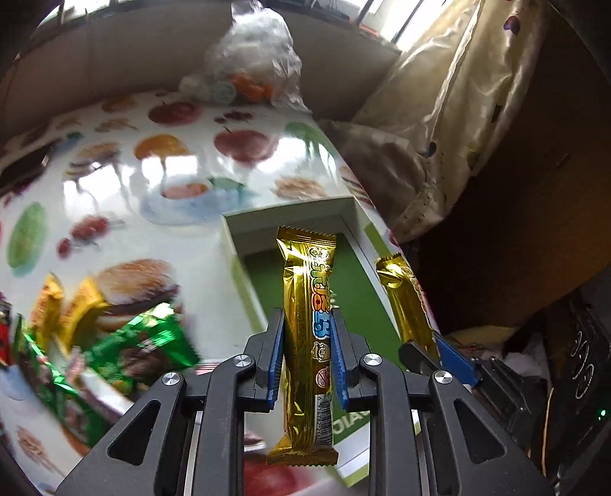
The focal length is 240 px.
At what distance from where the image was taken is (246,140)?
299mm

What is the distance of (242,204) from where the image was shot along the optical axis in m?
0.241

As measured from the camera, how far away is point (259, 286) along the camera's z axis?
0.201 metres

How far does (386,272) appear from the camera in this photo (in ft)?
0.532

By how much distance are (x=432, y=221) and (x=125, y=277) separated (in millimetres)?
630

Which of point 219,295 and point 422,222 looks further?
point 422,222

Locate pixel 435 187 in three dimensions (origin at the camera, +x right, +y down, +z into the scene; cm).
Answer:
(33.0, -17.3, 50.3)

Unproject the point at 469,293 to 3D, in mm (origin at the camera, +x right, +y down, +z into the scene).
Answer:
(632, 142, 728)

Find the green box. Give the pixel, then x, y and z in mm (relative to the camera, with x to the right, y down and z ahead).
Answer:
[290,217], at (-14, -38, 232)

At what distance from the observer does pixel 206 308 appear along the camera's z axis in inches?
7.01

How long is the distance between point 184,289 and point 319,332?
131 millimetres

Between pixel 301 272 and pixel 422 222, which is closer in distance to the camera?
pixel 301 272

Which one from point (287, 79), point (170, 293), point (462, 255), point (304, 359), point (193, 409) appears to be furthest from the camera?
point (462, 255)

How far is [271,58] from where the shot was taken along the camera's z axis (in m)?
0.266

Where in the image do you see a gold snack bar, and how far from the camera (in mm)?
(305, 301), 110 mm

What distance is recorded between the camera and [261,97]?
1.147 ft

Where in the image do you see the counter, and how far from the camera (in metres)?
[114, 183], 0.196 metres

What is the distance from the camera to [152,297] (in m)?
0.164

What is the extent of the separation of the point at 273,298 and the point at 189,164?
0.190 metres

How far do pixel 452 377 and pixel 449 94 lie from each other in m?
0.591

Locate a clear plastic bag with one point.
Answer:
(251,64)
